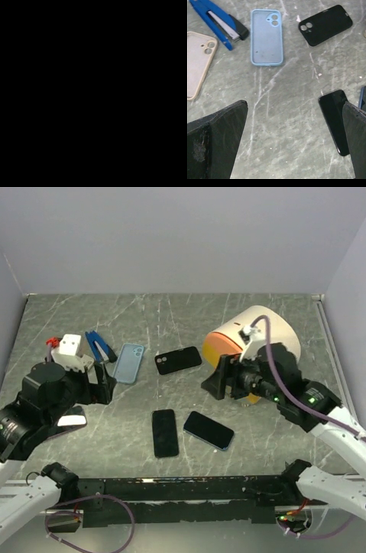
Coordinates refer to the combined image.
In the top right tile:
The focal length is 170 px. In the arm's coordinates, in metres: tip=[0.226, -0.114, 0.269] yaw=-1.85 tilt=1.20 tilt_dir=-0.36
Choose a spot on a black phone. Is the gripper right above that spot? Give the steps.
Black phone: at (335, 120)
Spot straight below the gripper: (275, 124)
Offset right in the image ~ 0.141 m
Offset up in the image ~ 0.010 m
Image right, in the arm's axes = (cos(yaw), sin(yaw)) = (cos(-1.85), sin(-1.85)) = (-0.276, -0.961)
Image up, in the arm's axes = (-sin(yaw), cos(yaw)) = (0.961, -0.276)
Move = offset right * image right + offset up * image up = 0.141 * (-0.276, -0.961) + 0.010 * (0.961, -0.276) = (-0.029, -0.138) m
Target = tip + move = (0.226, -0.114) + (-0.029, -0.138) = (0.197, -0.252) m
Length of the move = sqrt((-0.029)**2 + (-0.138)**2) = 0.141 m
Lined up (within 0.02 m)? 0.141 >= 0.02, so no
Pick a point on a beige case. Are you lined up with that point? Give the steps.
Beige case: at (187, 64)
Spot straight below the gripper: (275, 124)
Offset right in the image ~ -0.201 m
Offset up in the image ~ 0.125 m
Image right, in the arm's axes = (cos(yaw), sin(yaw)) = (cos(-1.85), sin(-1.85)) = (-0.276, -0.961)
Image up, in the arm's axes = (-sin(yaw), cos(yaw)) = (0.961, -0.276)
Move = offset right * image right + offset up * image up = -0.201 * (-0.276, -0.961) + 0.125 * (0.961, -0.276) = (0.176, 0.159) m
Target = tip + move = (0.226, -0.114) + (0.176, 0.159) = (0.402, 0.045) m
Length of the move = sqrt(0.176**2 + 0.159**2) = 0.237 m
Lined up (within 0.02 m)? 0.237 >= 0.02, so no
